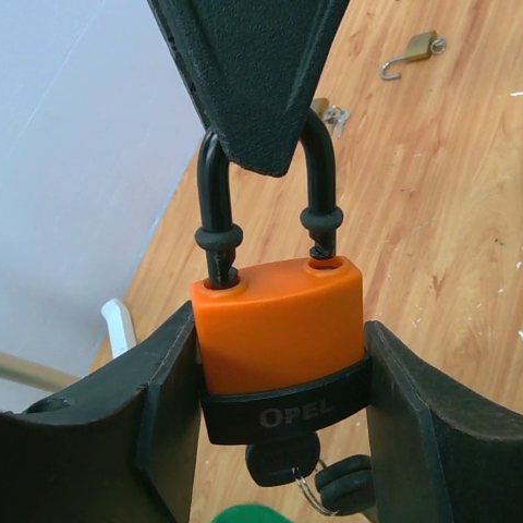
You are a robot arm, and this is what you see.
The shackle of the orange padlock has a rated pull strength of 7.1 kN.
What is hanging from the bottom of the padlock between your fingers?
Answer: Keys with black heads
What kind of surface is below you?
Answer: It is a light brown surface with a wood-grain look.
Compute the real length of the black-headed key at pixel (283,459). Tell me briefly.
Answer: around 1.9 cm
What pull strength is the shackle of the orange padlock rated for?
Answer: It is rated for 7.1 kN.
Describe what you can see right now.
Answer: An orange and black padlock with keys in it is held between dark gripper fingers, above a wood-grain surface where brass-coloured padlocks and some small keys lie.
